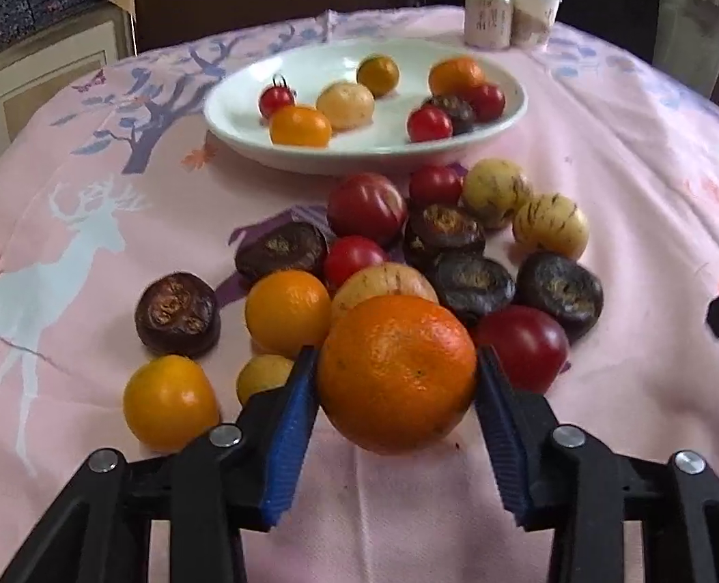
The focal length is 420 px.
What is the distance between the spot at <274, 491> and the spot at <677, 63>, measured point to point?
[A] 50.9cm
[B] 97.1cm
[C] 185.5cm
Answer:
C
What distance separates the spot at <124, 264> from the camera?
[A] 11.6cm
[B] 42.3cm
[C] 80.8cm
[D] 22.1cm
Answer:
D
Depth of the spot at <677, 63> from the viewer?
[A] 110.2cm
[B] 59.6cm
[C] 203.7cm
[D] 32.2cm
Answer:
A
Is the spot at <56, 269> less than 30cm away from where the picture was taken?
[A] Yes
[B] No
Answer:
A
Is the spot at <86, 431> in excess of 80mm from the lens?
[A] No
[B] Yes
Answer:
B
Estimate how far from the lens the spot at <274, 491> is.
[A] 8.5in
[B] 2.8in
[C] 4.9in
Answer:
B
